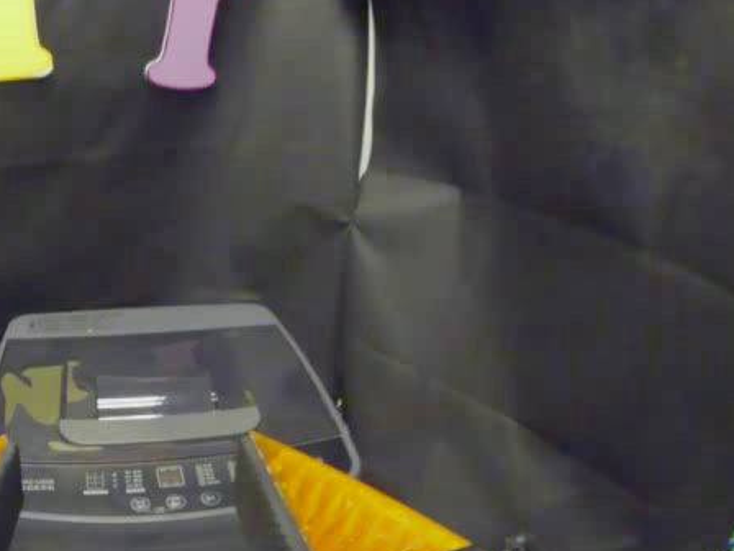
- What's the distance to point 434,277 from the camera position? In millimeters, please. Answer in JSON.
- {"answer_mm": 947}
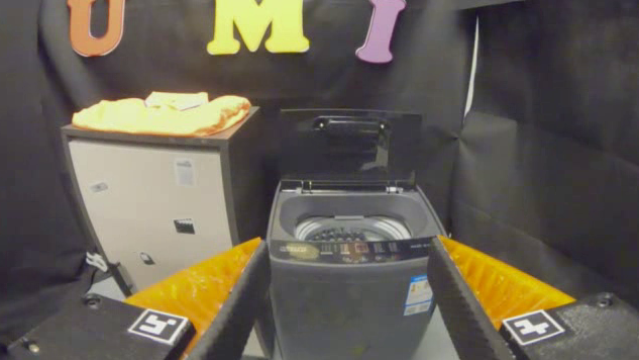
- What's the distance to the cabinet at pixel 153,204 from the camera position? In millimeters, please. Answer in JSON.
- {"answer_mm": 644}
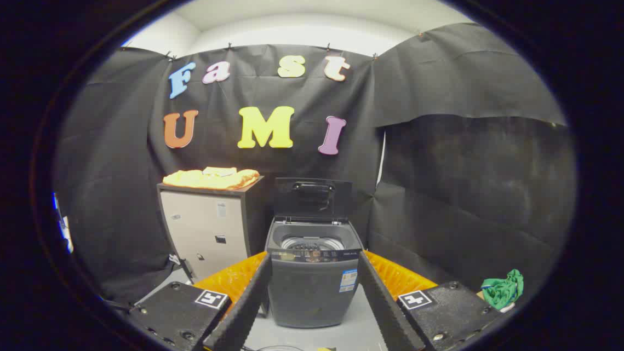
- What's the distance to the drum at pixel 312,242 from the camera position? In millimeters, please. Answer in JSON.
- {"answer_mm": 790}
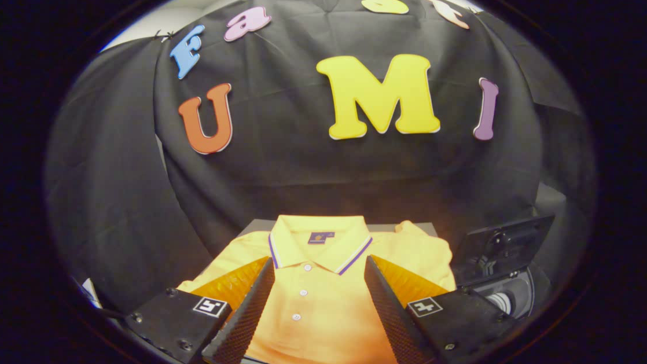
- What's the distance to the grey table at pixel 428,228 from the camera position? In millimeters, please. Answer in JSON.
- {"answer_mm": 301}
